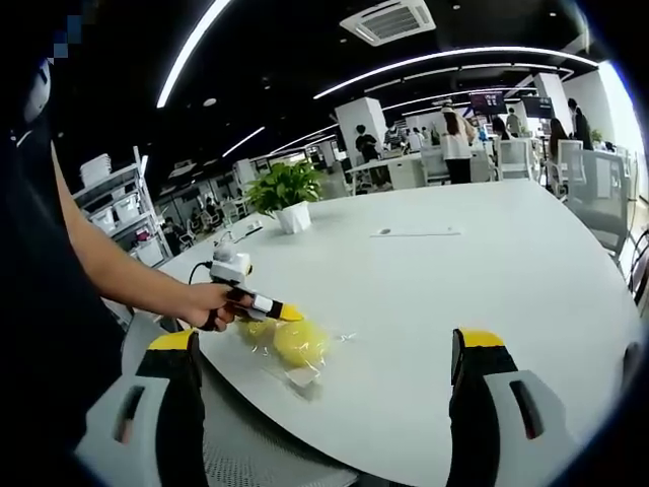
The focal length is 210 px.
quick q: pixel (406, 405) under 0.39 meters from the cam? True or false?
true
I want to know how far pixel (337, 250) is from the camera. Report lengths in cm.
around 66.2 centimeters
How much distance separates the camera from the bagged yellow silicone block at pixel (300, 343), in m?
around 0.292 meters
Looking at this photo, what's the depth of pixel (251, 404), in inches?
around 9.3 inches
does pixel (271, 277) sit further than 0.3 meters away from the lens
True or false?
true
